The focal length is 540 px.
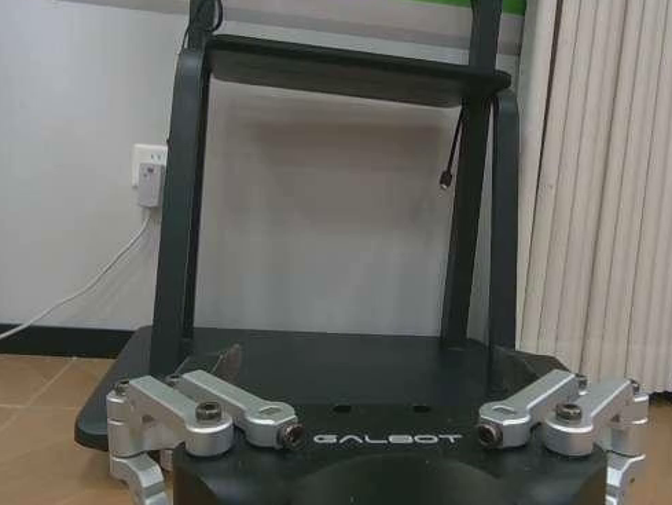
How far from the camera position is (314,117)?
1.088 metres

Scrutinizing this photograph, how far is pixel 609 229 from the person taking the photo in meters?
1.043

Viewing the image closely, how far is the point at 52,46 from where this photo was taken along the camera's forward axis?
1.011m

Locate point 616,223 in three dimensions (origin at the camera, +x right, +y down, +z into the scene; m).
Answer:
(0.549, -0.057, 1.042)

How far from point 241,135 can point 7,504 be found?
28.11 inches

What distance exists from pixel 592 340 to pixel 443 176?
449mm

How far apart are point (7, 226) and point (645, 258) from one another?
125.5 centimetres

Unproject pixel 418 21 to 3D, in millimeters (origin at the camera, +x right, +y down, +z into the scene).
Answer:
(169, -476, 1088)

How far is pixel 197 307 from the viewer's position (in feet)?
3.652

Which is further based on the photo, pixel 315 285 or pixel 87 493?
pixel 315 285

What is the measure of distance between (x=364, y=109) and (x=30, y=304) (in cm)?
77.6

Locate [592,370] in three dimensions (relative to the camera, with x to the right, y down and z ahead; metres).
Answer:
(0.499, 0.230, 1.043)

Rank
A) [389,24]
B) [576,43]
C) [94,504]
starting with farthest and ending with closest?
[389,24] → [576,43] → [94,504]

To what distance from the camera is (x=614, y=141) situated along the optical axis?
102.1cm

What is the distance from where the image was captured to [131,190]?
41.96 inches

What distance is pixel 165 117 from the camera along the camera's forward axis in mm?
1054

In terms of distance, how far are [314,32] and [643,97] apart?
0.655 m

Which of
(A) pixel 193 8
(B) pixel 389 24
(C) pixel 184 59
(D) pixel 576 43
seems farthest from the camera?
(B) pixel 389 24

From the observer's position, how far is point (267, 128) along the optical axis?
1.080 meters

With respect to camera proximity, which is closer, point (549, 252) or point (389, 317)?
point (549, 252)

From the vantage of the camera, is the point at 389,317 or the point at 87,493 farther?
the point at 389,317

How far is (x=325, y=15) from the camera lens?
3.490 feet

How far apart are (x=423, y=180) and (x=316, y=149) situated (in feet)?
0.776
